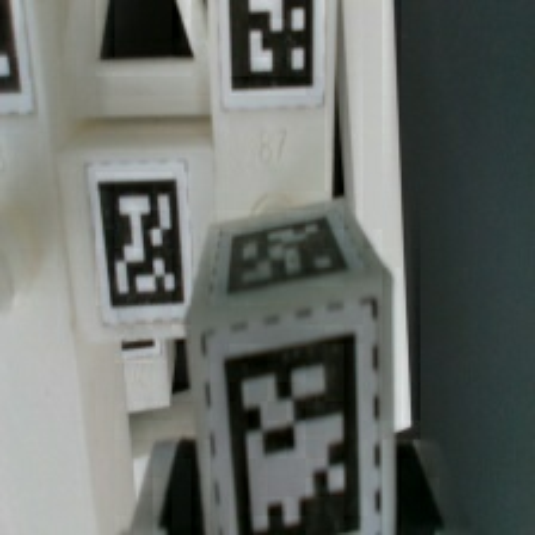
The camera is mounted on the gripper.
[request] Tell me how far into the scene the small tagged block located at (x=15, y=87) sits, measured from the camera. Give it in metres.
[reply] 0.091m
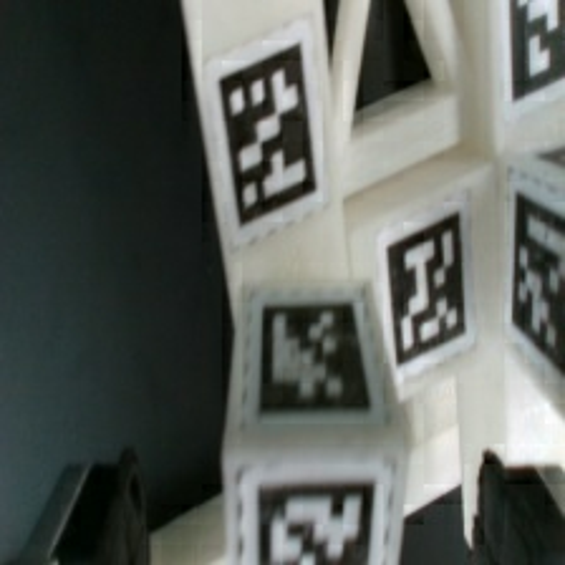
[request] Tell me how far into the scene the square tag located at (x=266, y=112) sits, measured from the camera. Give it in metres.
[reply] 0.094m
